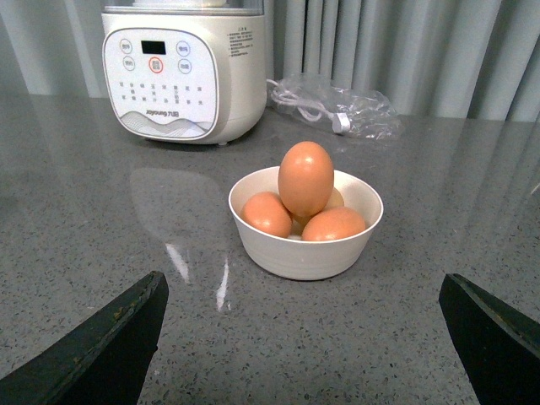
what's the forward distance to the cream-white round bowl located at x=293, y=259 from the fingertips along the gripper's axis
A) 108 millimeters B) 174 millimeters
A
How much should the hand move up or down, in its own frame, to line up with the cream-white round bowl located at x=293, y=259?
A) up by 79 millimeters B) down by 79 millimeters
B
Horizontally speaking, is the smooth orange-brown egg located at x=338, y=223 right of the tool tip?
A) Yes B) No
A
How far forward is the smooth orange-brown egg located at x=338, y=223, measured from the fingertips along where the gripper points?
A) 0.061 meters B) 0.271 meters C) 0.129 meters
C
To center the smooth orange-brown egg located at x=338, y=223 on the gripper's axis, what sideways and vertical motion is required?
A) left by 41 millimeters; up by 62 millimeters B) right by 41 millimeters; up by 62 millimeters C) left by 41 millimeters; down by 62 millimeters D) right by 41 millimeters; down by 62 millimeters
D
